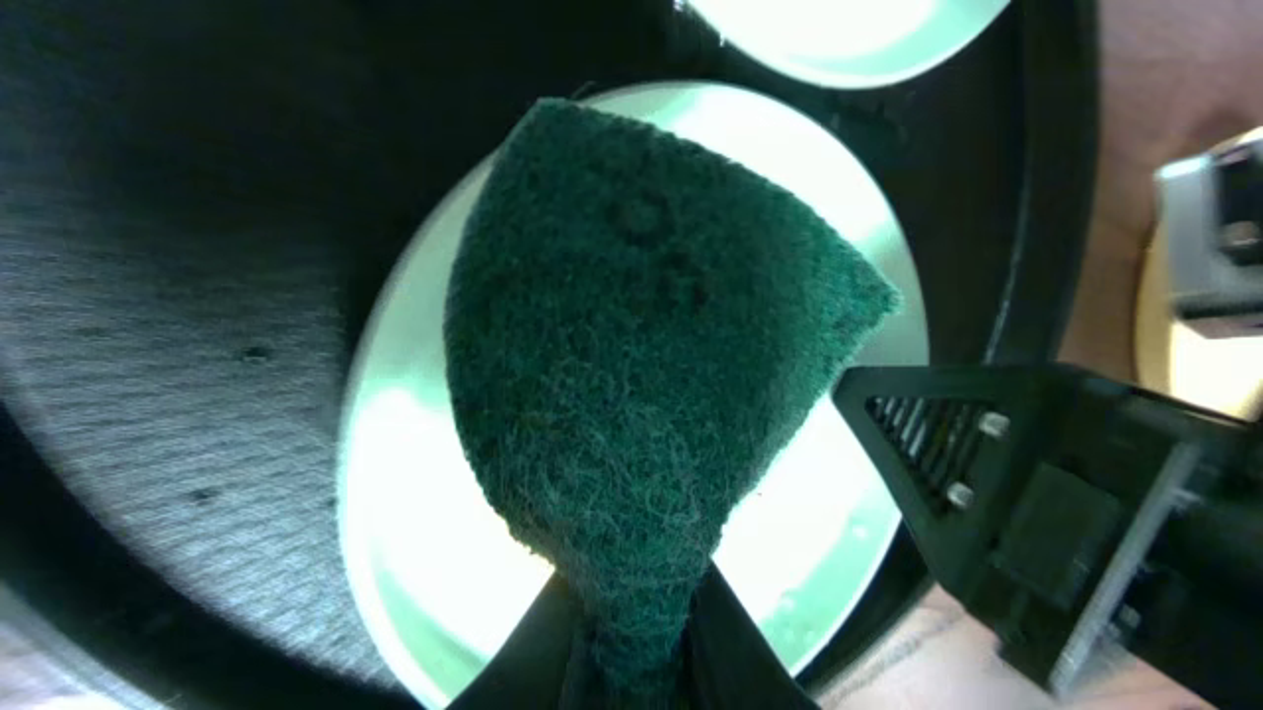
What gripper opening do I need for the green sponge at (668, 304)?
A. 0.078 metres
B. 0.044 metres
B.
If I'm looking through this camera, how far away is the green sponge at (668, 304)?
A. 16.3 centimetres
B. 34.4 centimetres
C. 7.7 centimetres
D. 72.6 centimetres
C.
